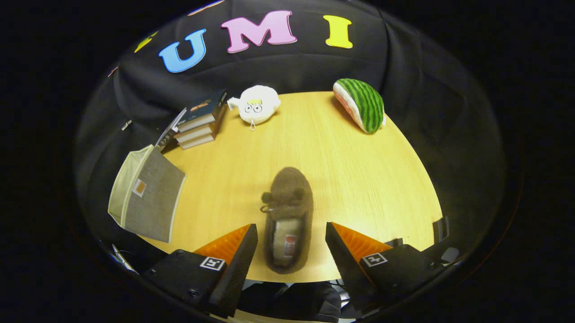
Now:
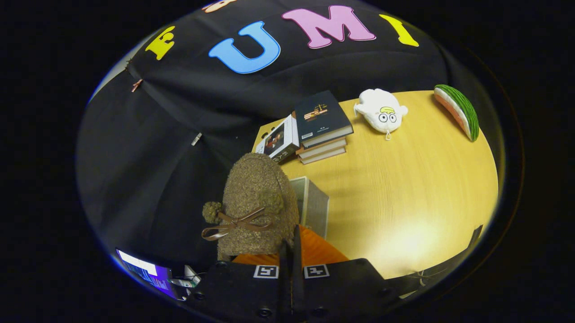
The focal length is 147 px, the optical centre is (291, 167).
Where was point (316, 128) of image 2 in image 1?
[190, 116]
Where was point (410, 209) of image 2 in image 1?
[247, 194]
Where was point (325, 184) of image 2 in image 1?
[187, 166]
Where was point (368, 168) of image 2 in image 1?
[223, 153]
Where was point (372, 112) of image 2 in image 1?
[240, 104]
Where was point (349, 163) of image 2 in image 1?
[211, 149]
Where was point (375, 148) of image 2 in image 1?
[238, 137]
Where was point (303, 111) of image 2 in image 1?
[194, 104]
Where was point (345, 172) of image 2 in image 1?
[205, 157]
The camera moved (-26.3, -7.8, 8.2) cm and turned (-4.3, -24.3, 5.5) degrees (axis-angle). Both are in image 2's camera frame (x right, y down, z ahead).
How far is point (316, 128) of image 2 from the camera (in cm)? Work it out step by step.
Match in image 1: (190, 116)
Lens distortion: too large to triangulate
Depth by eye ≈ 43.3 cm
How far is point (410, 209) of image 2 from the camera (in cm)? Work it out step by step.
Match in image 1: (247, 194)
Lens distortion: too large to triangulate
Depth by eye ≈ 27.8 cm
